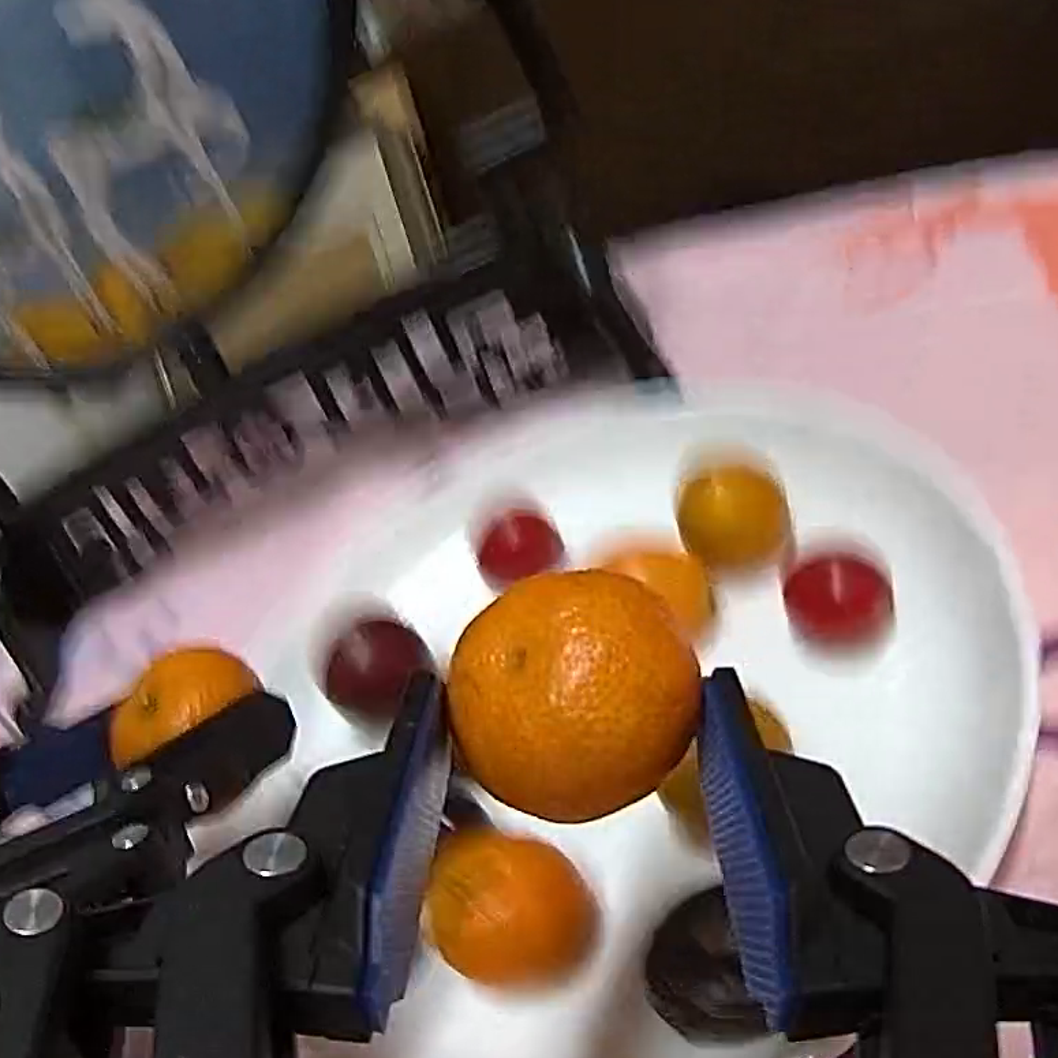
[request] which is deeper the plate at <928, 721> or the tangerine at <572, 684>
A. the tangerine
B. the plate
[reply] B.
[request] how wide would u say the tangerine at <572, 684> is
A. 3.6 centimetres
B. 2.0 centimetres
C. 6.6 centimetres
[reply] A.
